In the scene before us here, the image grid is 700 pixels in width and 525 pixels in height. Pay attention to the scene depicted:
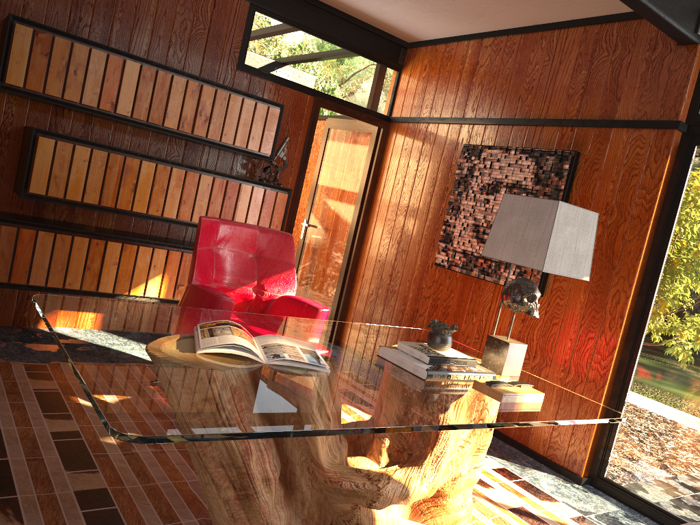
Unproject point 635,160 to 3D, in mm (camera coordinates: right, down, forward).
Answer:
(1533, -549, 3257)

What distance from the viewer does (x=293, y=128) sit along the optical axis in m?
4.51

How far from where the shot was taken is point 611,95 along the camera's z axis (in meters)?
3.42

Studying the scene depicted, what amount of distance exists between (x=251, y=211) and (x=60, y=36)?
1.50m

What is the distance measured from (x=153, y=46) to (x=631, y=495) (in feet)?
12.4

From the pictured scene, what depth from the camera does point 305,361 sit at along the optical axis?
1.92m

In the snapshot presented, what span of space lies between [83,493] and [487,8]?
345cm

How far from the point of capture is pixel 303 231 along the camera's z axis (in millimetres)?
5523

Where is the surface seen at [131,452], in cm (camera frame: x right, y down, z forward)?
(-88, 77, 245)

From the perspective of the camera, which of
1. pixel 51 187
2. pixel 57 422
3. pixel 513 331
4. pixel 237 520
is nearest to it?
pixel 237 520

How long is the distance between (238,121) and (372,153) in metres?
1.44

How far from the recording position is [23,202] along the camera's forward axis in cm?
360

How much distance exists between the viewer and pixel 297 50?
4425mm

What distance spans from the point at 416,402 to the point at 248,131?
265cm

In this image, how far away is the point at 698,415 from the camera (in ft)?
9.55

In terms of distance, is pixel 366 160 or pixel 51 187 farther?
pixel 366 160

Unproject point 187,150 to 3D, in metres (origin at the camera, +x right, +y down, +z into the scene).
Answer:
(-1.10, -0.75, 4.09)

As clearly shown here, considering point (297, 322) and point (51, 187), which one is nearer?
point (297, 322)

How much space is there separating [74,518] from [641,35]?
11.5 ft

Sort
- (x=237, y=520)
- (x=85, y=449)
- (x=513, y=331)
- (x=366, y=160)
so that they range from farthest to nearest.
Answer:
1. (x=366, y=160)
2. (x=513, y=331)
3. (x=85, y=449)
4. (x=237, y=520)

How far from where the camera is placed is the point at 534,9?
12.0 ft

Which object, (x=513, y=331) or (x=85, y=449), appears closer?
(x=85, y=449)

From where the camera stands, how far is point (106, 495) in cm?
210
